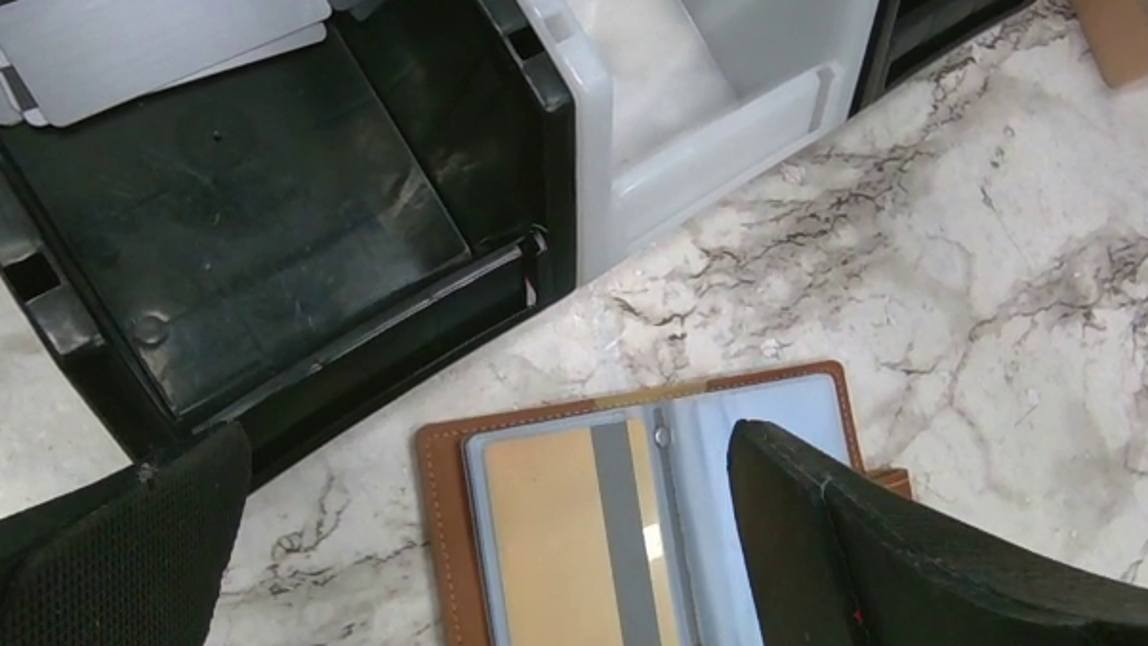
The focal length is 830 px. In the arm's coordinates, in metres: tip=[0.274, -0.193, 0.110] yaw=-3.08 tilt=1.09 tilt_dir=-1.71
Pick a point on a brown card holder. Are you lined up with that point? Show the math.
Brown card holder: at (439, 441)
Where the gripper would land if lowered straight down: (380, 458)
Gap right in the image ≈ 0.017 m
Gap up in the image ≈ 0.006 m
Image right, in the arm's axes = (cos(yaw), sin(yaw)) = (cos(-3.08), sin(-3.08)) = (-0.998, -0.062)
Image up, in the arm's axes = (-sin(yaw), cos(yaw)) = (0.062, -0.998)
Move = gap right × image right + gap up × image up = 0.017 × (-0.998, -0.062) + 0.006 × (0.062, -0.998) = (-0.017, -0.007) m
Target = tip + move = (0.274, -0.193) + (-0.017, -0.007) = (0.257, -0.200) m
Distance to move = √((-0.017)² + (-0.007)²) = 0.018 m
Lined up (within 0.02 m)? 0.018 < 0.02, so yes
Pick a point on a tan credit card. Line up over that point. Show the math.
Tan credit card: at (578, 534)
Where the gripper would land if lowered straight down: (380, 458)
Gap right in the image ≈ 0.059 m
Gap up in the image ≈ -0.023 m
Image right, in the arm's axes = (cos(yaw), sin(yaw)) = (cos(-3.08), sin(-3.08)) = (-0.998, -0.062)
Image up, in the arm's axes = (-sin(yaw), cos(yaw)) = (0.062, -0.998)
Move = gap right × image right + gap up × image up = 0.059 × (-0.998, -0.062) + (-0.023) × (0.062, -0.998) = (-0.060, 0.019) m
Target = tip + move = (0.274, -0.193) + (-0.060, 0.019) = (0.214, -0.174) m
Distance to move = √((-0.060)² + 0.019²) = 0.063 m
Lined up to begin with (within 0.02 m)? 0.063 ≥ 0.02, so no
